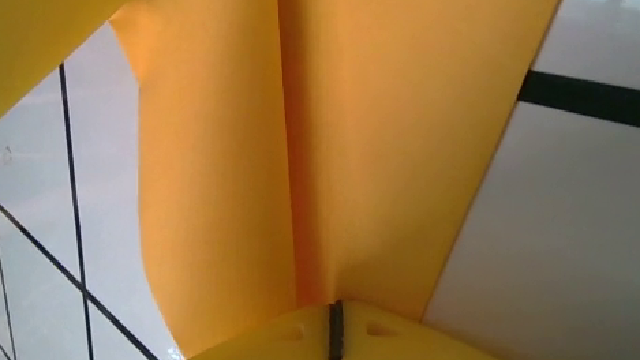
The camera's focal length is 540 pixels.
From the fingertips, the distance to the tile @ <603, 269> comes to 4.7 centimeters.
